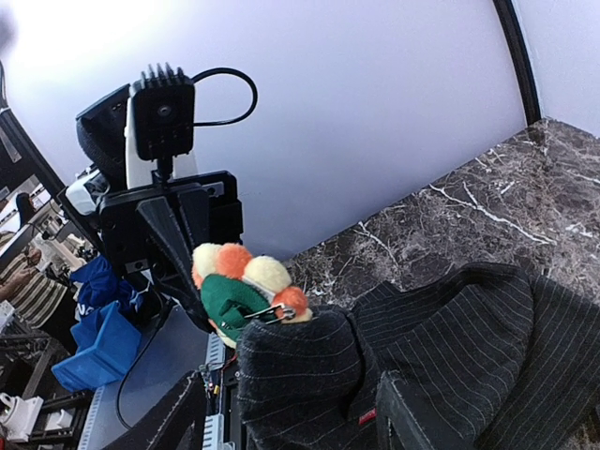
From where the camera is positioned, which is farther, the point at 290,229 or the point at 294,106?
the point at 290,229

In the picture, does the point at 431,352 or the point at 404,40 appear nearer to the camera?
the point at 431,352

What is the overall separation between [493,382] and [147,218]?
315 mm

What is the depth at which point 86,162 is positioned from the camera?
55.6 centimetres

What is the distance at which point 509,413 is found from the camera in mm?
211

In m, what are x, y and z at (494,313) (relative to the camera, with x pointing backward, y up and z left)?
(-0.288, -0.094, -0.217)

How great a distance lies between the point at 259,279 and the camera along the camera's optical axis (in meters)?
0.118

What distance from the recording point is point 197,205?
19.0 centimetres

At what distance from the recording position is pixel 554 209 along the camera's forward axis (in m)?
0.375

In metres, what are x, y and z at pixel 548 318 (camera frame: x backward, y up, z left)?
(-0.259, -0.100, -0.277)

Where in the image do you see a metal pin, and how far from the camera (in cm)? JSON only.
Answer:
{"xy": [288, 312], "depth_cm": 11.9}

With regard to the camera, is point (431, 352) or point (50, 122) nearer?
point (431, 352)

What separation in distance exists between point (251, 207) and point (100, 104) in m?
0.426

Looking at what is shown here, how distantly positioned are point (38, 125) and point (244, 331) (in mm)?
685

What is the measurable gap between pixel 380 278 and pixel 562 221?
0.983 feet

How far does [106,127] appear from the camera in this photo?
8.89 inches

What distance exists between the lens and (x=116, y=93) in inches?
8.78

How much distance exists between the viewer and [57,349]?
2608mm
